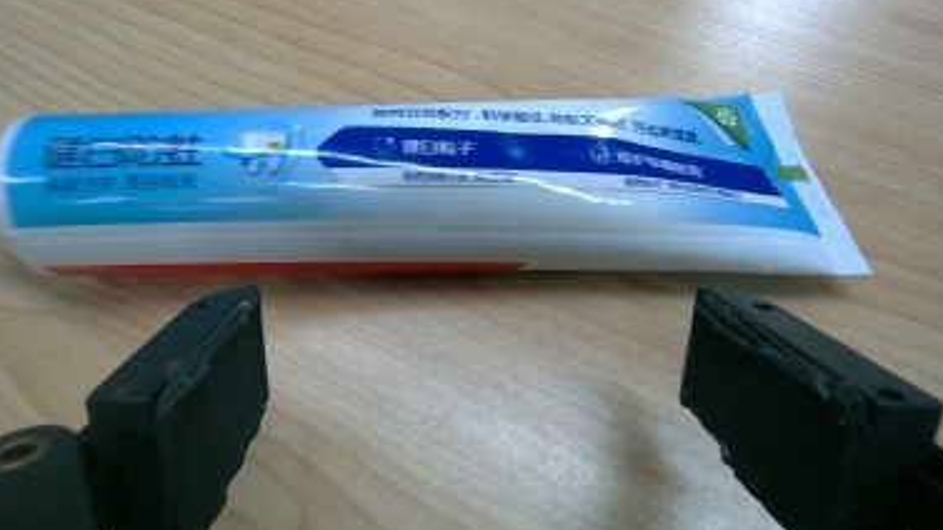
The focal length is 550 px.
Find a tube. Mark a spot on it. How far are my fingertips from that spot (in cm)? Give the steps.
Where the fingertips would meet: pixel (469, 316), depth ≈ 11.2 cm
Tube: pixel (398, 183), depth ≈ 11.7 cm
Forward = object depth − fingertip depth = 11.7 − 11.2 = 0.5 cm
Right of the fingertips ≈ -1.5 cm
Down from the fingertips ≈ -2.8 cm
Total distance = √(forward² + right² + down²) = √(0.5² + (-1.5)² + (-2.8)²) = 3.2 cm
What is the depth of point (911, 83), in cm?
16.5
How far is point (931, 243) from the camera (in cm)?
13.7
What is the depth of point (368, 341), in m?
0.130
